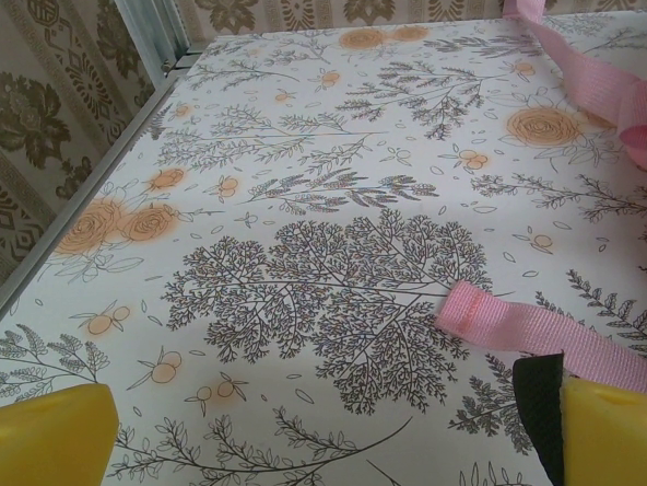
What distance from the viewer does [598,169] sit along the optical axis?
22.7 cm

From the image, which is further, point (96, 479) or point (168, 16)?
point (168, 16)

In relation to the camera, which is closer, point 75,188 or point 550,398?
point 550,398

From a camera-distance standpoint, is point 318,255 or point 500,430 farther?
point 318,255

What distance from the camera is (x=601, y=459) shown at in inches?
2.87

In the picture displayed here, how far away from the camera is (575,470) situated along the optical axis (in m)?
0.080

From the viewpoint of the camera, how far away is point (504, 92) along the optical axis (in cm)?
28.6

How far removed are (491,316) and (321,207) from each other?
0.345ft

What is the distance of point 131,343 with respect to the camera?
0.640 feet

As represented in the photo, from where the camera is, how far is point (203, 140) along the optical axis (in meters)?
0.297

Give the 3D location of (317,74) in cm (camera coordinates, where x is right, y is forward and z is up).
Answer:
(-0.5, 33.6, 13.3)

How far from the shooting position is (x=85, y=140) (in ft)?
1.213

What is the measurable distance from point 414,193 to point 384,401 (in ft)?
0.382

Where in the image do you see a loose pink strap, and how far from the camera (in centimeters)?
(533, 330), 17.1 centimeters

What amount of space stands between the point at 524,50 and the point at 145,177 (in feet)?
0.945

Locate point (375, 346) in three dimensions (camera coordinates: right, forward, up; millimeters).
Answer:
(22, 178, -43)

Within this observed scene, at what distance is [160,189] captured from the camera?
26.8cm

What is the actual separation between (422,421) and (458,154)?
0.156 meters
